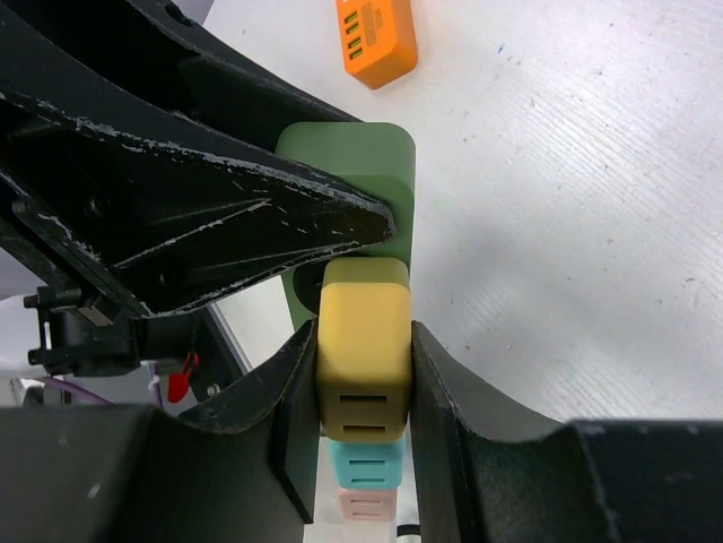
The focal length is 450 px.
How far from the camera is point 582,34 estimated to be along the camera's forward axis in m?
0.268

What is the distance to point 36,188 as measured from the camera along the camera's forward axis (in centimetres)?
10.2

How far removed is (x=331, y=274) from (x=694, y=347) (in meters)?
0.208

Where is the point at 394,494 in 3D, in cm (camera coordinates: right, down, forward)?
(0.9, 7.9, 16.1)

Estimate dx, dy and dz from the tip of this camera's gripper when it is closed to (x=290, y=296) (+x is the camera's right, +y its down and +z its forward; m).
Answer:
(-0.027, -0.011, 0.009)

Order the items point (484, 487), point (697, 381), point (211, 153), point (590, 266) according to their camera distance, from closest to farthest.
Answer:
point (484, 487), point (211, 153), point (697, 381), point (590, 266)

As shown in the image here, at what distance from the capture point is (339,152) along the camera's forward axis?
0.424ft

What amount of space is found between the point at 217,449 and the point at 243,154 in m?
0.084

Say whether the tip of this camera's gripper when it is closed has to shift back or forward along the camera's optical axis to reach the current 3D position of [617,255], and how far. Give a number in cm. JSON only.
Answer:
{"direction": "forward", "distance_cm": 10.3}

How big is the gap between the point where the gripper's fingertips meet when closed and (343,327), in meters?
0.028

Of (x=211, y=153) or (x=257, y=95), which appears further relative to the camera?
(x=257, y=95)

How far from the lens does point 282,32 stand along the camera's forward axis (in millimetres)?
432

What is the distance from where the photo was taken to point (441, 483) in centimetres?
7.2

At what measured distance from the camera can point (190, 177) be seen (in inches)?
4.33

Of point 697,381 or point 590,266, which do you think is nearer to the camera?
point 697,381

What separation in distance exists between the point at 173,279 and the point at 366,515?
0.111 metres

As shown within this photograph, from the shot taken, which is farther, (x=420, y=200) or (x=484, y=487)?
(x=420, y=200)

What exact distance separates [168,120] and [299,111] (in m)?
0.046

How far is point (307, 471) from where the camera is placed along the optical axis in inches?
3.91

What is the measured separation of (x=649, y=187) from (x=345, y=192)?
20.6cm

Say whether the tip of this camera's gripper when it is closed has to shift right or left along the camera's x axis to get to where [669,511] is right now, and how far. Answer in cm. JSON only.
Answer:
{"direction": "right", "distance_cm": 2.1}

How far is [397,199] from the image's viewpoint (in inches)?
5.06

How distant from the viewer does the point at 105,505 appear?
3.1 cm

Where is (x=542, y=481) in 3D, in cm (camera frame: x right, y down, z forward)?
(1.5, 1.8, 3.9)

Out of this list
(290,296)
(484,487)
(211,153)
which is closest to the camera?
(484,487)

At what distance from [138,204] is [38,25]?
0.177ft

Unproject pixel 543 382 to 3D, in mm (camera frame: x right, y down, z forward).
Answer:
(107, 65, 274)
